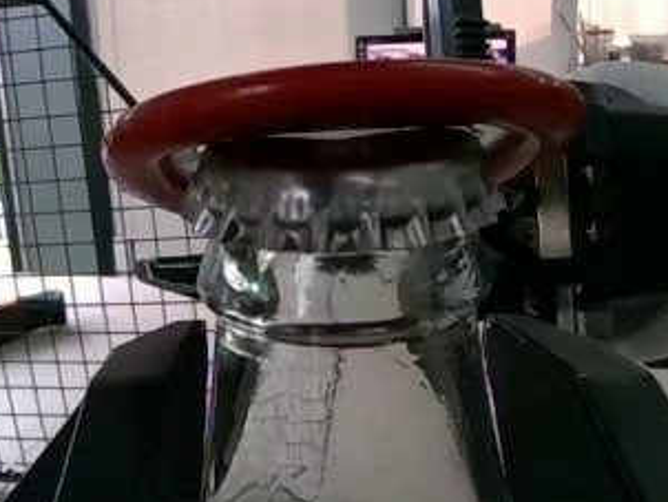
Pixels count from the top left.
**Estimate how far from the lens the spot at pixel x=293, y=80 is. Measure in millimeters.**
Roughly 75 mm

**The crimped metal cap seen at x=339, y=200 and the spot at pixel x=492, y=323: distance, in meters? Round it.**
Roughly 0.03 m

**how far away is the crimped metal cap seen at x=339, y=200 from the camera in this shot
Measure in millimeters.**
Roughly 83 mm

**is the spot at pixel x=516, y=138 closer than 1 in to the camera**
No

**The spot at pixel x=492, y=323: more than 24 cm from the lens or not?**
No

